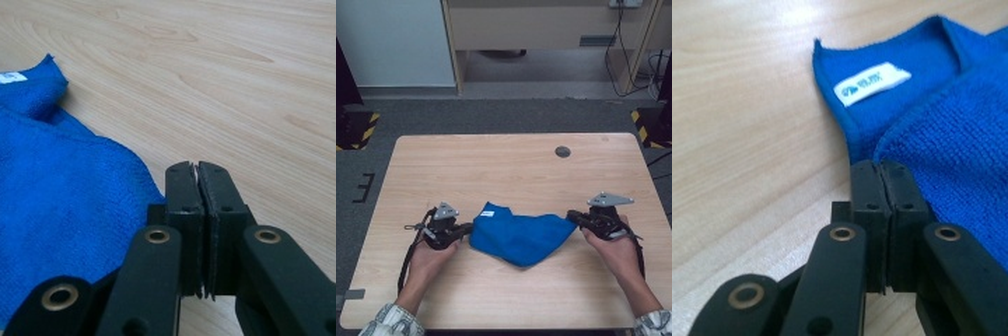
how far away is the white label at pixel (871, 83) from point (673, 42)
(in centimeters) 11.0 cm
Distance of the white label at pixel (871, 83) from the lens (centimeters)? 14.5 cm
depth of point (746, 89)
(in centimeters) 15.4 cm
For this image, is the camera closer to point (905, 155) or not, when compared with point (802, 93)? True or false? true
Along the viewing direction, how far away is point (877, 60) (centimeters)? 16.5 cm
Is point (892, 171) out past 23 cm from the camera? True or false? false
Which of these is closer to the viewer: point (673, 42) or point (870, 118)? point (870, 118)
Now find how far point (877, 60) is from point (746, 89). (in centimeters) 7.1 cm
